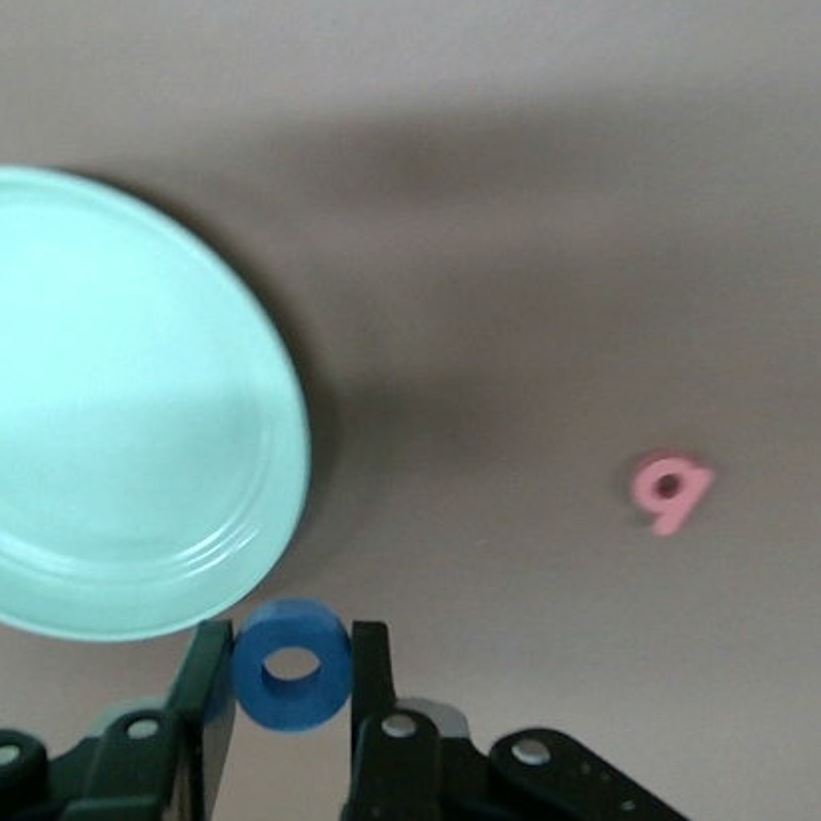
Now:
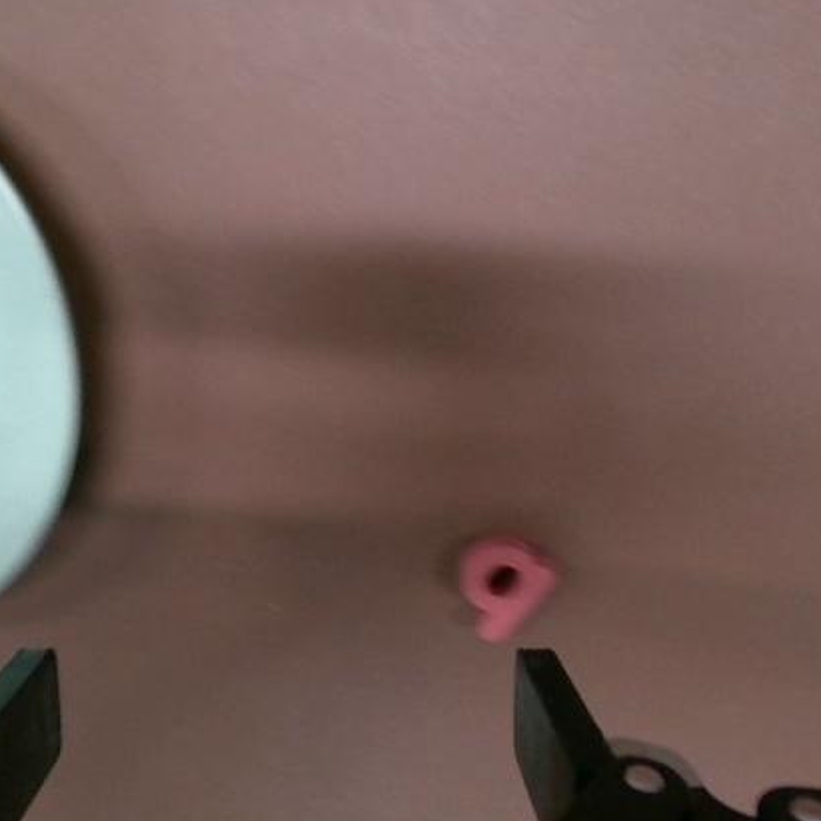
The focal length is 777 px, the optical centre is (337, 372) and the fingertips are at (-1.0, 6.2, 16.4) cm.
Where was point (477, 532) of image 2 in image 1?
[639, 452]
